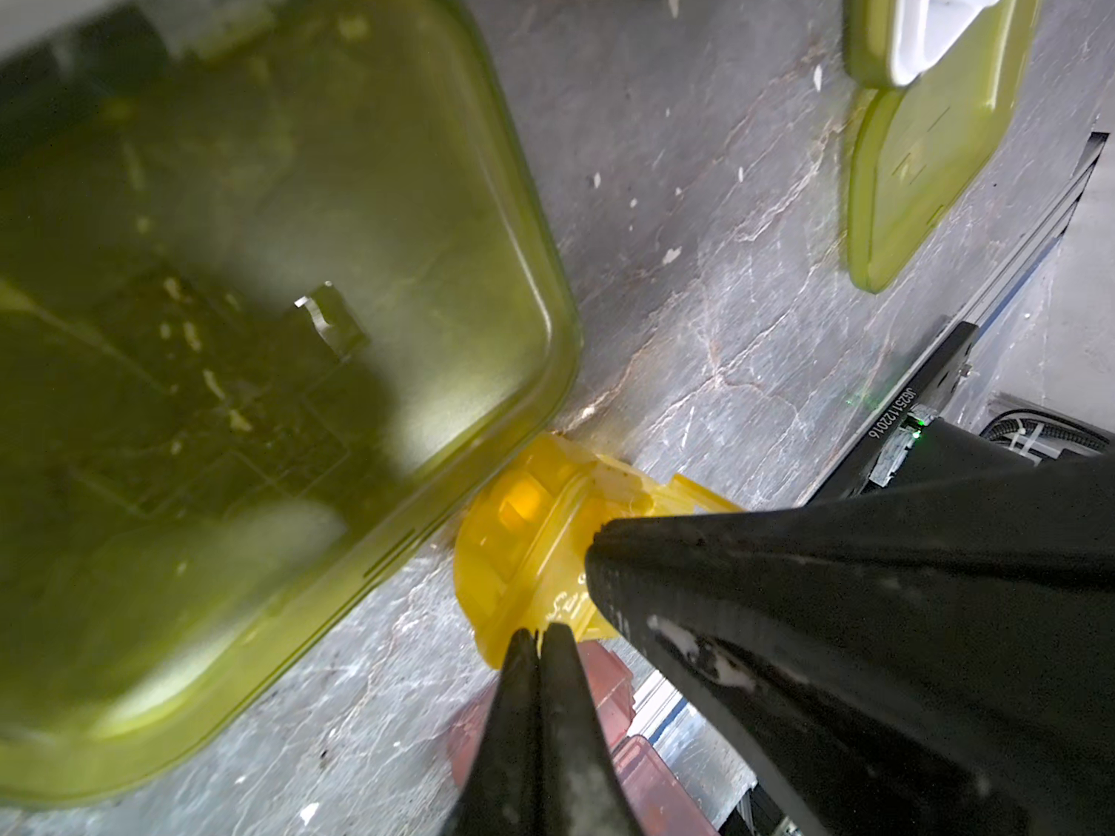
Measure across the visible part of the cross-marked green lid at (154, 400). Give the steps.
True size ≈ 8.7 cm
Endpoints: (32, 52), (257, 693)
Size in the image = √((257 - 32)² + (693 - 52)²) = 679 px
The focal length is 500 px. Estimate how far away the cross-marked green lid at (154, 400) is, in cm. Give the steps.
Depth = focal length · true size / size in the image = 500 · 8.7 / 679 = 6.4 cm
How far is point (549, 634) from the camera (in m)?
0.091
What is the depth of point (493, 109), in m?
0.074
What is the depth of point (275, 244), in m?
0.063
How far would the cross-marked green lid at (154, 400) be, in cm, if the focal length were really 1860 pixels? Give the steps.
Depth = focal length · true size / size in the image = 1860 · 8.7 / 679 = 23.8 cm
